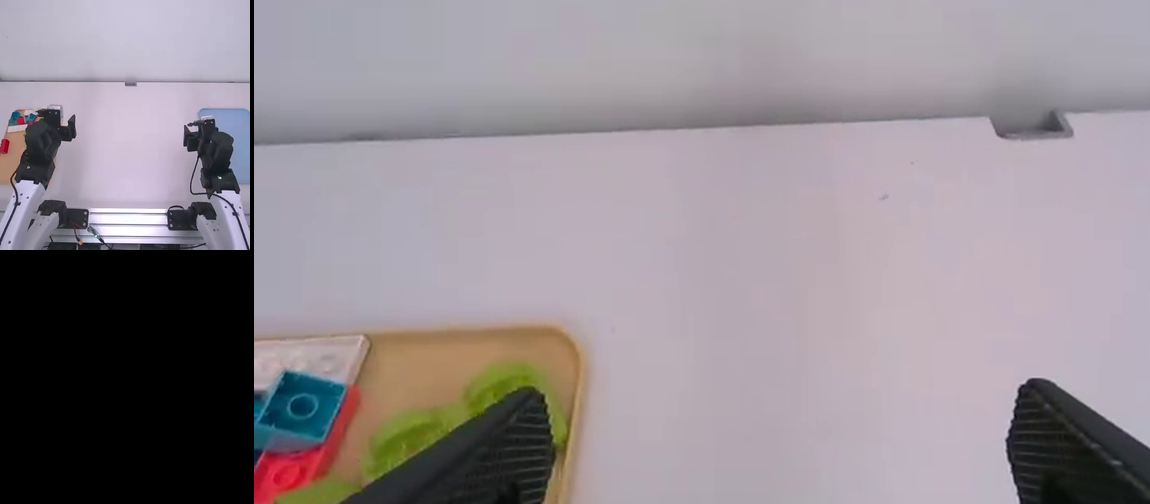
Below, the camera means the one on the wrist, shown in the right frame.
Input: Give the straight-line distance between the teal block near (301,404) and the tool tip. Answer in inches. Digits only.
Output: 14.0
